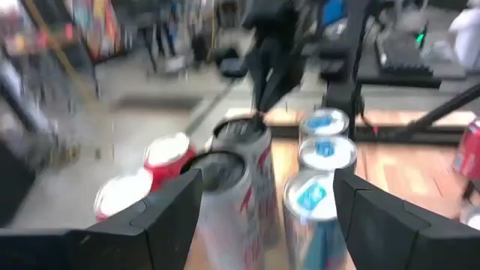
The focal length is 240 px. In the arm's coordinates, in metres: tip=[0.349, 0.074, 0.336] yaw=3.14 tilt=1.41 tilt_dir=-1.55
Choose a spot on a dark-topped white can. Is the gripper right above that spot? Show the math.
Dark-topped white can: pixel (228, 180)
Going straight down, the gripper lands: below the picture
Gap right in the picture ≈ -0.026 m
Gap up in the picture ≈ 0.054 m
Picture right, in the arm's axes = (cos(yaw), sin(yaw)) = (cos(3.14), sin(3.14)) = (-1.000, 0.002)
Picture up, in the arm's axes = (-sin(yaw), cos(yaw)) = (-0.002, -1.000)
Move = gap right · picture right + gap up · picture up = -0.026 · (-1.000, 0.002) + 0.054 · (-0.002, -1.000) = (0.026, -0.054) m
Target = tip + move = (0.349, 0.074) + (0.026, -0.054) = (0.375, 0.020) m
Distance to move = √(0.026² + (-0.054)²) = 0.060 m
Lined up (within 0.02 m)? 0.060 ≥ 0.02, so no
